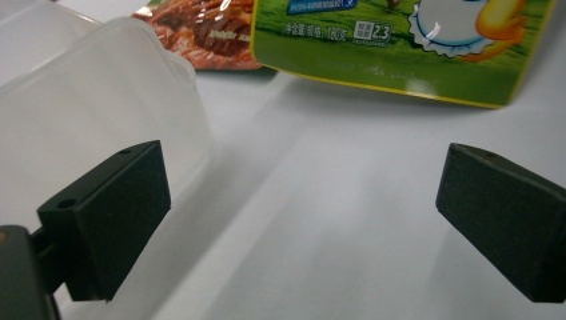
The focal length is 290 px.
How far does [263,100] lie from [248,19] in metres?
0.09

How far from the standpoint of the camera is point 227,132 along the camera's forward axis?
0.18 m

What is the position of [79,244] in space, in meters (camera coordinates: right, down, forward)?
(-0.041, 0.017, 0.058)

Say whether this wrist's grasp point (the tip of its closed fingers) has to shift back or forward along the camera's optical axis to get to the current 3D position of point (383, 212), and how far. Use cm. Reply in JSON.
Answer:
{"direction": "forward", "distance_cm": 2.6}

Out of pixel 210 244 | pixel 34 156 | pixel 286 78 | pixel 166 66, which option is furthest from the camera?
pixel 286 78

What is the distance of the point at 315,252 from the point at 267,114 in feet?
0.31

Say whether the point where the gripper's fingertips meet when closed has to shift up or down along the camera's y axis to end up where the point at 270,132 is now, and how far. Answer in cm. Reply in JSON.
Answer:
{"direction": "up", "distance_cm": 2.3}

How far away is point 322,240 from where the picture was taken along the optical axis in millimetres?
134

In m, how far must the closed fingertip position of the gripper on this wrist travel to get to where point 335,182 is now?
0.04

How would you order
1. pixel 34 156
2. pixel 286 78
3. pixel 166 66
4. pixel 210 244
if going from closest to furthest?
pixel 34 156, pixel 166 66, pixel 210 244, pixel 286 78

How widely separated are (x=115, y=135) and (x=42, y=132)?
0.03m

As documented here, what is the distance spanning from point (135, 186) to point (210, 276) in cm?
7.4

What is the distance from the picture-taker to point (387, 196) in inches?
5.62

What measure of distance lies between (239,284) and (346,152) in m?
0.09

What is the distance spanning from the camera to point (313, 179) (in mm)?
154

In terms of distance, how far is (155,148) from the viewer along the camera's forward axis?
0.274ft

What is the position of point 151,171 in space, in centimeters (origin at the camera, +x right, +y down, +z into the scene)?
(-3.7, 0.3, 8.1)

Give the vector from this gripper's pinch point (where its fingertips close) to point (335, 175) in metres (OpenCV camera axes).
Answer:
(0.018, 0.002, 0.041)

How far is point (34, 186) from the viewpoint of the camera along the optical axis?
9.3 centimetres

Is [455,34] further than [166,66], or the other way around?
[455,34]

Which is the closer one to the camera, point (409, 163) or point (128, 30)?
point (128, 30)

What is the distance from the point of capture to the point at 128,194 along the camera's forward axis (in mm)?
72

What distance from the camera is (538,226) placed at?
6.2cm

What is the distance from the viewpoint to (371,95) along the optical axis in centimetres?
18.4

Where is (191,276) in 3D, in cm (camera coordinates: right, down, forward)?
(-4.1, 5.4, 13.2)

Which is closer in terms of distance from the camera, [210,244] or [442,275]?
[442,275]

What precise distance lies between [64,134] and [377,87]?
0.493 ft
